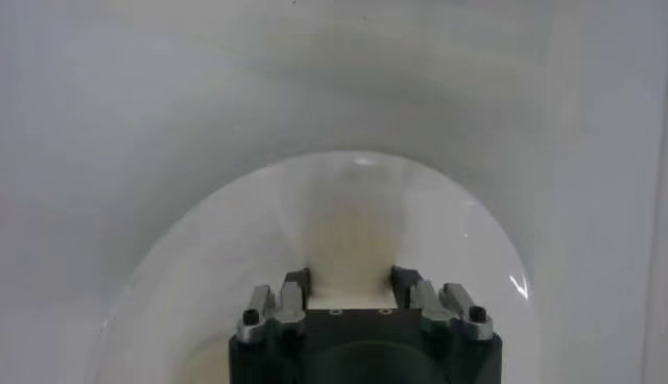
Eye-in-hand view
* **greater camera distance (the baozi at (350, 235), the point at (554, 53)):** the point at (554, 53)
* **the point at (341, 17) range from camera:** 25 cm
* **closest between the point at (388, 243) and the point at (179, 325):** the point at (179, 325)
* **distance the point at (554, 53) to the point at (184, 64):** 30 cm
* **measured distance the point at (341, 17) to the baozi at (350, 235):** 16 cm
